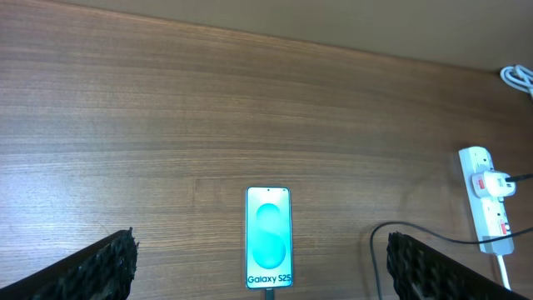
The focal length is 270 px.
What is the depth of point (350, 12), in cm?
47.8
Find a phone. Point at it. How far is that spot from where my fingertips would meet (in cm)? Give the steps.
Where the fingertips would meet: pixel (264, 246), depth ≈ 9.5 cm
Phone: pixel (269, 221), depth ≈ 41.3 cm
Ahead = object depth - fingertip depth = 41.3 - 9.5 = 31.8 cm
Right of the fingertips ≈ 0.5 cm
Down from the fingertips ≈ 7.4 cm
Distance = sqrt(ahead^2 + right^2 + down^2) = sqrt(31.8^2 + 0.5^2 + 7.4^2) = 32.7 cm
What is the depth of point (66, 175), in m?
0.37
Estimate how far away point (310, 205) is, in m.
0.45
